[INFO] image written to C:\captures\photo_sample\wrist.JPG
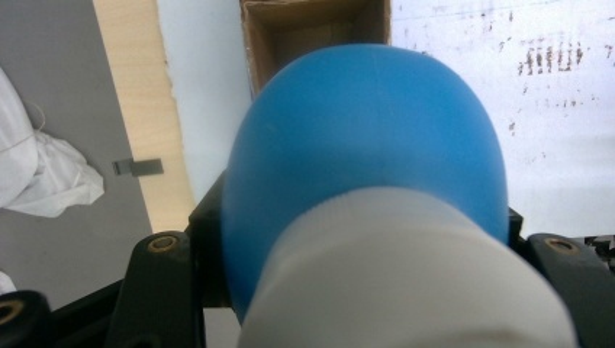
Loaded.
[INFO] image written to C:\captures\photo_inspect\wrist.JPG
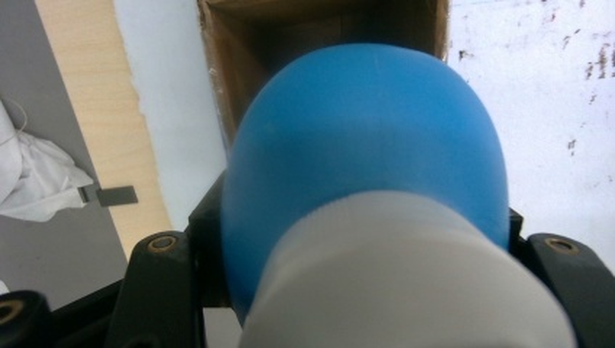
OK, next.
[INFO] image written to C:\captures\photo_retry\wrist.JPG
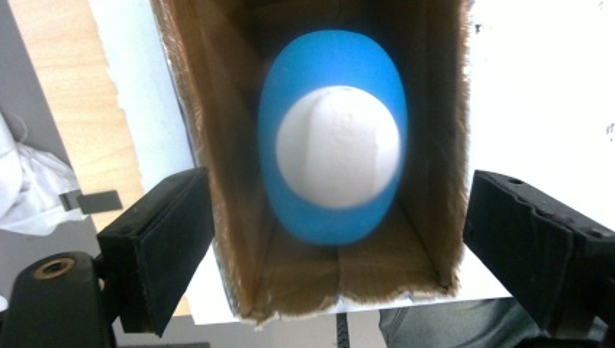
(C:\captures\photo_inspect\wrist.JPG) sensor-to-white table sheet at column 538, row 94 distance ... 29.0 cm.
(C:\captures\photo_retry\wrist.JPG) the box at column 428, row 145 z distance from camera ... 13.3 cm.
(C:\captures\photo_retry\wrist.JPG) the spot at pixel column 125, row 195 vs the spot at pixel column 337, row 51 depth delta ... 21.6 cm.
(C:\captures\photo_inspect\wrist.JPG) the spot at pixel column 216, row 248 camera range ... 9.3 cm.
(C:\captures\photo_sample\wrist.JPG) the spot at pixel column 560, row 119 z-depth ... 38.5 cm.
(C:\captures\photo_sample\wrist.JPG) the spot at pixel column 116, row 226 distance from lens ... 116.4 cm.
